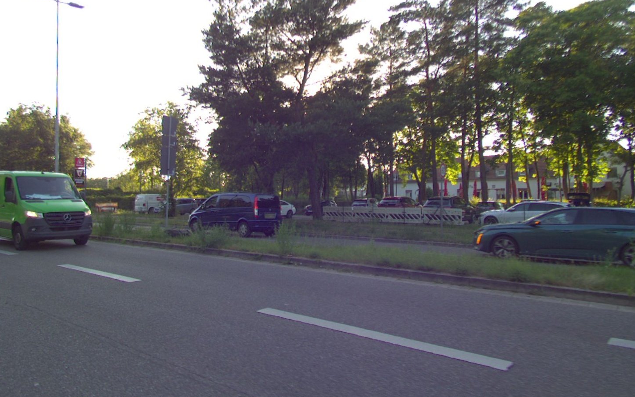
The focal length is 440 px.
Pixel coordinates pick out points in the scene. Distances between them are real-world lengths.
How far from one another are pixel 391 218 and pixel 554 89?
50.4ft

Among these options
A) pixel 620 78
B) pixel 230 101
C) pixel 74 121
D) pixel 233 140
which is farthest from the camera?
pixel 74 121

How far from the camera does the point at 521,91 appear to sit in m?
31.9

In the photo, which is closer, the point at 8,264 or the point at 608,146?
the point at 8,264

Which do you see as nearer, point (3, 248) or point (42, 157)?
point (3, 248)

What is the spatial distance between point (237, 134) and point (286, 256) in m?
15.8

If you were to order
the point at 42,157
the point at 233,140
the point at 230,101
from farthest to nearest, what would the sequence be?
the point at 42,157 → the point at 233,140 → the point at 230,101

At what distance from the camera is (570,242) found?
37.1ft

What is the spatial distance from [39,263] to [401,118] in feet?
57.5

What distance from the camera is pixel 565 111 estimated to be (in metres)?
30.4

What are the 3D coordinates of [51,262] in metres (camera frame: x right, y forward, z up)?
(-6.24, 9.78, -1.47)

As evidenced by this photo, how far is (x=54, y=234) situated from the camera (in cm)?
1263

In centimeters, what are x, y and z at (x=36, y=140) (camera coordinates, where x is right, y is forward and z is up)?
(-3267, 4799, 657)

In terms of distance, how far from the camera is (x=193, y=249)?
11.4m

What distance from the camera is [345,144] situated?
22190 millimetres

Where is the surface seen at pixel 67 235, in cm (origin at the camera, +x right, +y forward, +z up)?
(-784, 1309, -113)

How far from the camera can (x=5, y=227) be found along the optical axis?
12142mm

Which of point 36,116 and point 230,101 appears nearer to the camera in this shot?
point 230,101

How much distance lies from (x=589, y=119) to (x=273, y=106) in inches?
817

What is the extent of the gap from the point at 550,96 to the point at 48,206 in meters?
30.8

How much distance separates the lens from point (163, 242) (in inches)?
494

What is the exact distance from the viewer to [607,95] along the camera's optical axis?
101ft

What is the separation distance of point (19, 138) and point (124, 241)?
157 ft
